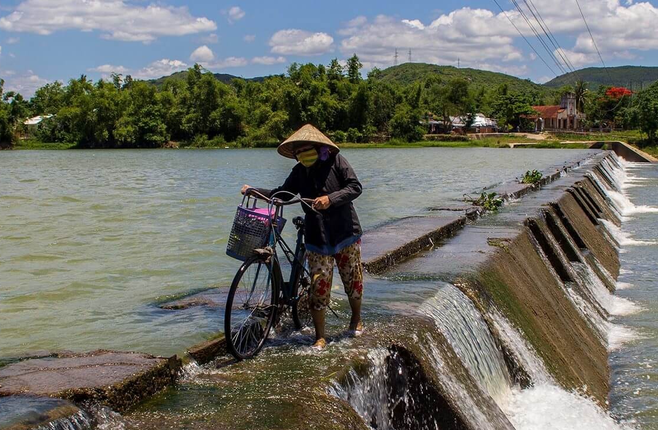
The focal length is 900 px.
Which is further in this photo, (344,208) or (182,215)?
(182,215)

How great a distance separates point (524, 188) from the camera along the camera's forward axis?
27429 mm

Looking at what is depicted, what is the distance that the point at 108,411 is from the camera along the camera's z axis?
578 centimetres

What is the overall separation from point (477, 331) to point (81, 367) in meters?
4.21

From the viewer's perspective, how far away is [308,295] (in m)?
7.51

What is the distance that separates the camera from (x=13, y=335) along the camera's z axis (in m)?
10.6

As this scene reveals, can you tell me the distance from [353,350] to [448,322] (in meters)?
1.95

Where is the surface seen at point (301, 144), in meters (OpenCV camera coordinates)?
(-0.21, -0.55, 7.07)

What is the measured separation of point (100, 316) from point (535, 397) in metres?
5.51

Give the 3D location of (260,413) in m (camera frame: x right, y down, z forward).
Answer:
(-0.42, 1.23, 5.55)

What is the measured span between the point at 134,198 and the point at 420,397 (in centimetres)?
2878

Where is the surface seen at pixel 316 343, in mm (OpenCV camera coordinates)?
(-105, 1064, 7389)

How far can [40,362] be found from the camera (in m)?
7.19

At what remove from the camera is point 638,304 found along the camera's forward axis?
1549cm

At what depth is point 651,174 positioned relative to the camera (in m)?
61.7

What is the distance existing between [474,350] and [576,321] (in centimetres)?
434

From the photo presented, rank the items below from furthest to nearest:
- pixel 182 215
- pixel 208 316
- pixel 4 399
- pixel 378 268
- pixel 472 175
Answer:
pixel 472 175 → pixel 182 215 → pixel 378 268 → pixel 208 316 → pixel 4 399

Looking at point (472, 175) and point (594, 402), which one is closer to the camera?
point (594, 402)

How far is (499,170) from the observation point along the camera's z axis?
2334 inches

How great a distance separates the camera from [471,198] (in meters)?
23.8

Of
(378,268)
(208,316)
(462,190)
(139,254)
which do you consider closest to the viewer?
(208,316)

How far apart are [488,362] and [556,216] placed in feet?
34.7

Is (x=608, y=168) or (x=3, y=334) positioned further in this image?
(x=608, y=168)
